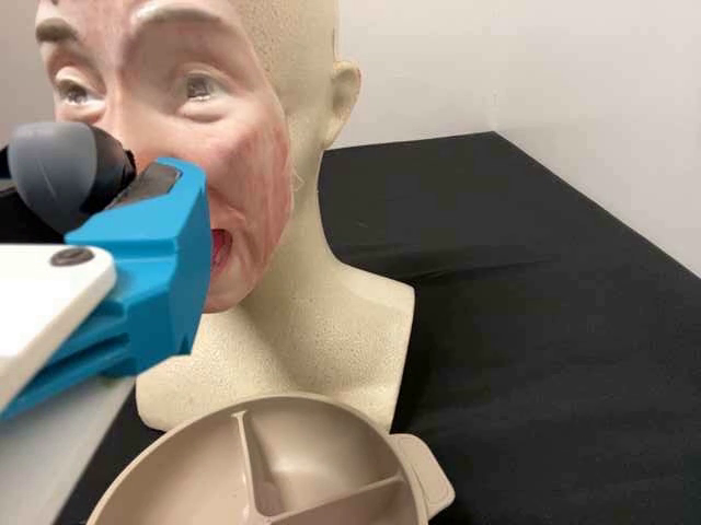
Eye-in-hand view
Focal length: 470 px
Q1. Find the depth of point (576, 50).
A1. Approximately 25.7 inches.

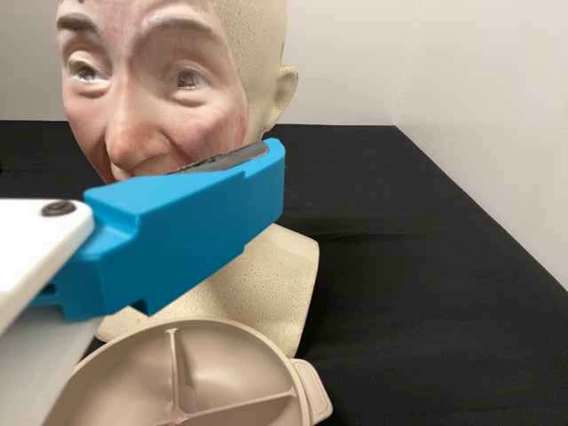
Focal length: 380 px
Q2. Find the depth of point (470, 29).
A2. Approximately 26.9 inches.

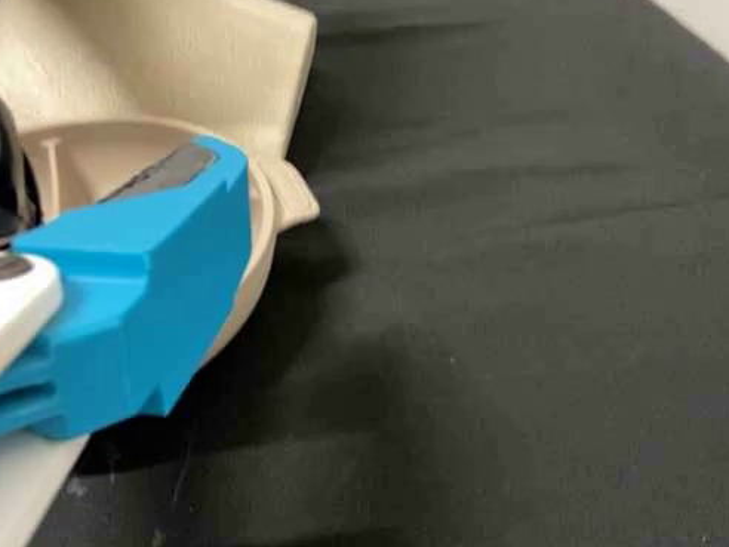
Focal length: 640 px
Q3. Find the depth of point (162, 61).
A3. Approximately 13.6 inches.

